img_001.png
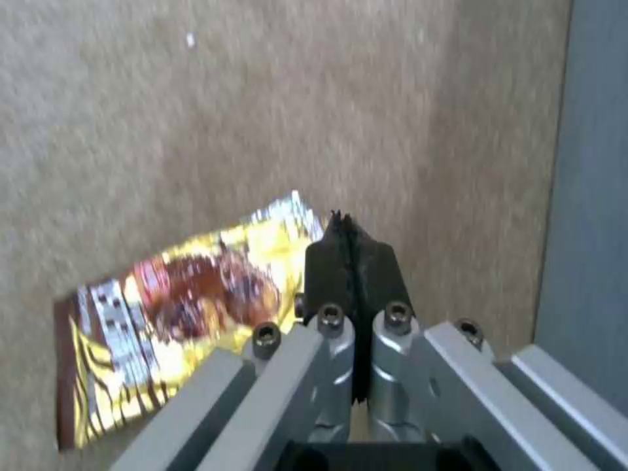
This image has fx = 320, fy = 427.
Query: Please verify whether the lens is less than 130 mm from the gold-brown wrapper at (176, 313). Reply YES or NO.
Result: NO.
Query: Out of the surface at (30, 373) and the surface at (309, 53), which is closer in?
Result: surface at (30, 373)
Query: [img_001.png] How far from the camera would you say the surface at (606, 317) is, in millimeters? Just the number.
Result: 193
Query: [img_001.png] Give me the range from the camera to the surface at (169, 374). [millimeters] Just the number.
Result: 208
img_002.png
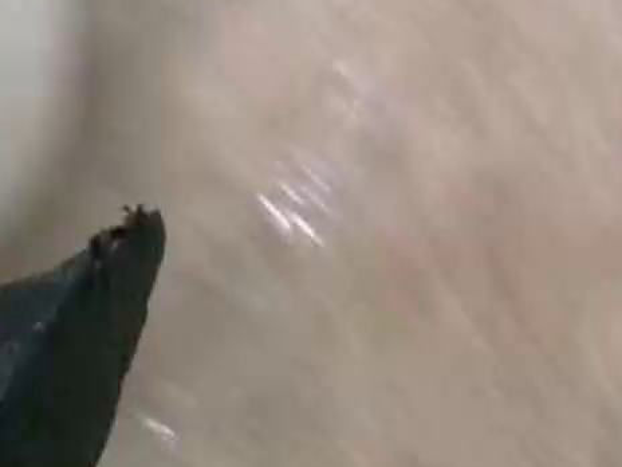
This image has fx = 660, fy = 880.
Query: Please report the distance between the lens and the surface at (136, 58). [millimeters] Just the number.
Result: 529
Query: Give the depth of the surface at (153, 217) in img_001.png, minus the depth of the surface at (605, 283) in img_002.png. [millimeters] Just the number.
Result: -194
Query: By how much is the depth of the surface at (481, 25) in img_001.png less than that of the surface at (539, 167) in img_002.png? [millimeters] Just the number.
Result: 143
